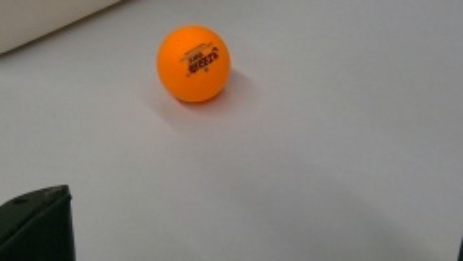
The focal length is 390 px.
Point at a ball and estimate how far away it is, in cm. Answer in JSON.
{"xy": [192, 62], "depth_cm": 19.5}
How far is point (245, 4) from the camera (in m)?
0.288
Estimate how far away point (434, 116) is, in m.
0.206
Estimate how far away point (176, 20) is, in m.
0.278
